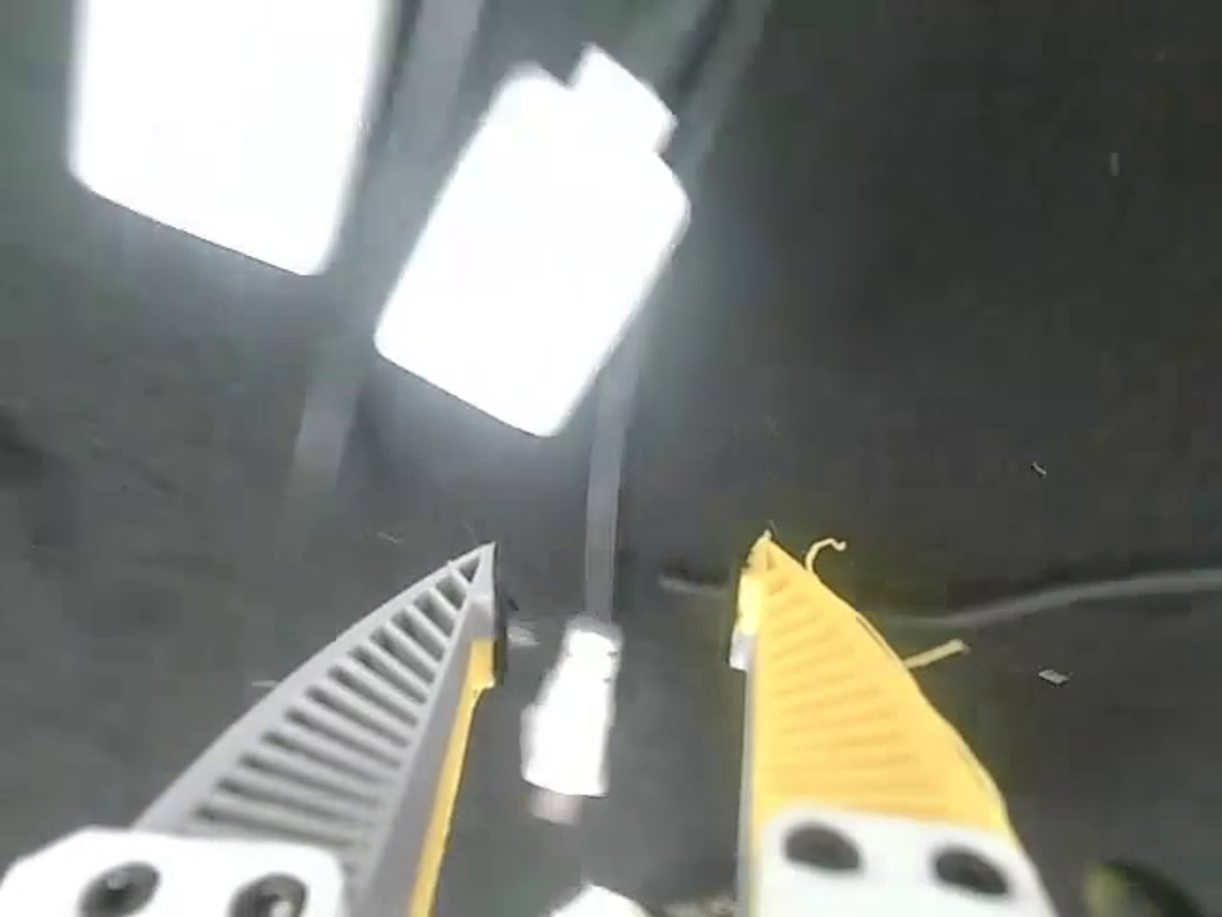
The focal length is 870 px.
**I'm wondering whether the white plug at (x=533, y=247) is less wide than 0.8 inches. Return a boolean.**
False

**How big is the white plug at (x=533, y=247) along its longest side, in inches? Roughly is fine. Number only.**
2

